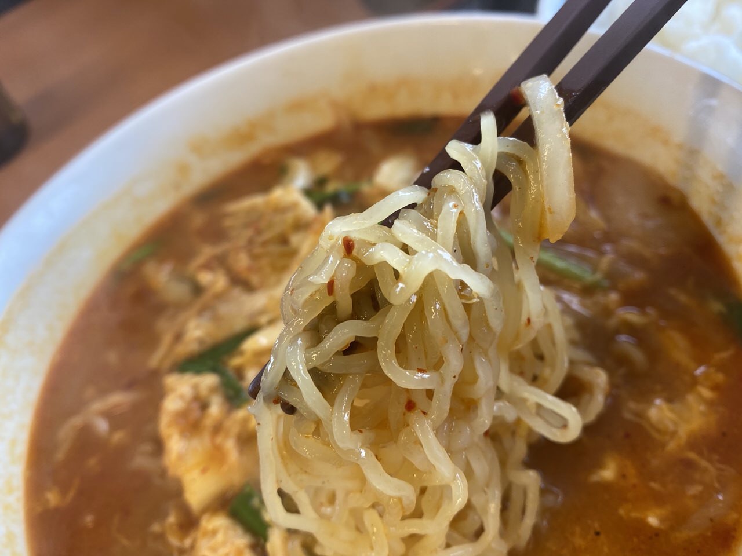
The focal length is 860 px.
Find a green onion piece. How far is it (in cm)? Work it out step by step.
Pixel: (563, 265)
Edge pixels: (500, 234), (607, 286)
Size in the image = sqrt((607 - 500)^2 + (286 - 234)^2) = 119 px
Actual size: about 3.6 cm
Depth = focal length * actual size / size in the image = 860 * 3.6 / 119 = 26.0 cm
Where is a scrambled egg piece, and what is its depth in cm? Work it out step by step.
Pixel: (206, 439)
Edge pixels: (186, 375), (222, 495)
Size in the image = sqrt((222 - 186)^2 + (495 - 375)^2) = 125 px
Actual size: about 3.7 cm
Depth = focal length * actual size / size in the image = 860 * 3.7 / 125 = 25.5 cm
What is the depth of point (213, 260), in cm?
29.8
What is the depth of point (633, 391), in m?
0.239
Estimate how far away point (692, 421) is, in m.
0.229
